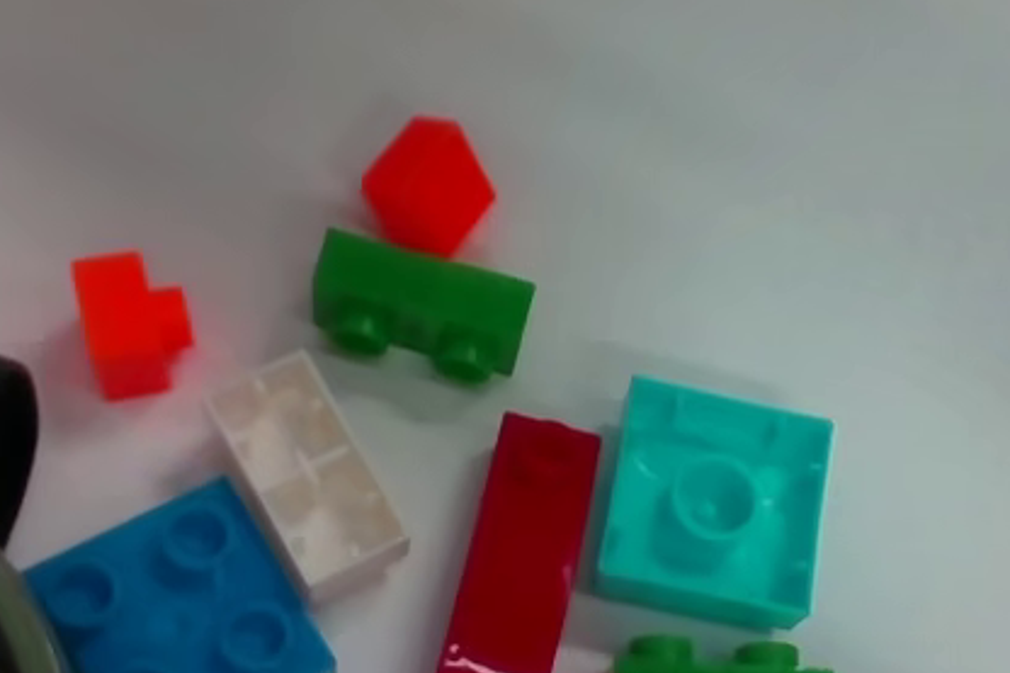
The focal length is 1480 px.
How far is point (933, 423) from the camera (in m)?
0.241
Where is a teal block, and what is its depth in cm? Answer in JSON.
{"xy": [717, 501], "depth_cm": 21.8}
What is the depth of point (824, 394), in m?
0.239
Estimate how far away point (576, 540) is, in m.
0.211
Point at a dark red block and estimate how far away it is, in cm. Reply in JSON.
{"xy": [511, 584], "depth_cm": 20.7}
